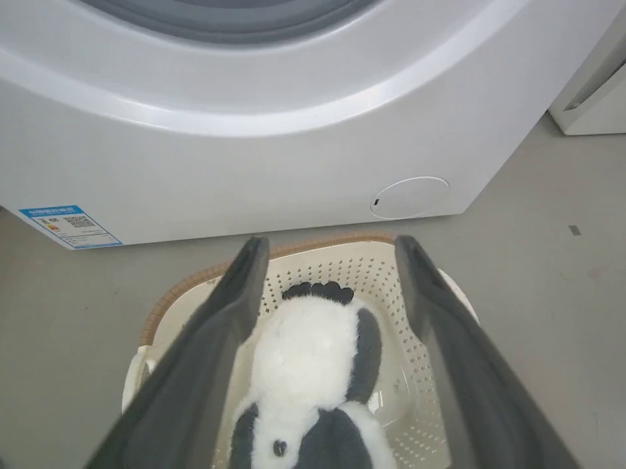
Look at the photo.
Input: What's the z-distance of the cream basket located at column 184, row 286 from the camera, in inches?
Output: 13.0 inches
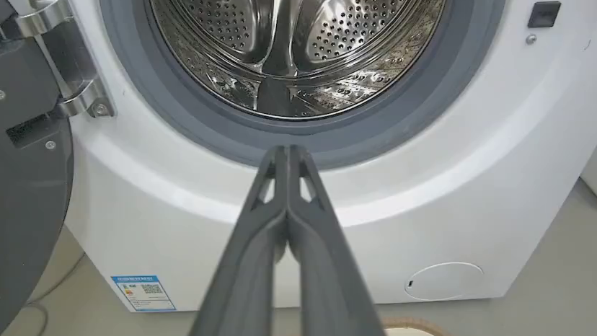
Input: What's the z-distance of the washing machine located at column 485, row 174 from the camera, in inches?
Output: 15.4 inches
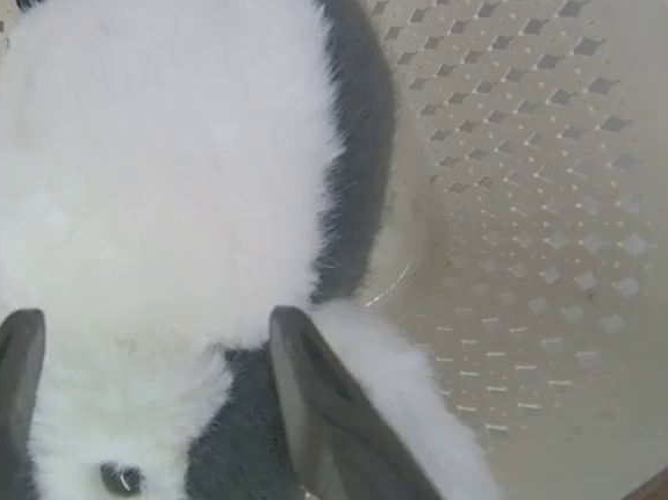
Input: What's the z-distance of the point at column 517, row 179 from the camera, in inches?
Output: 10.5 inches
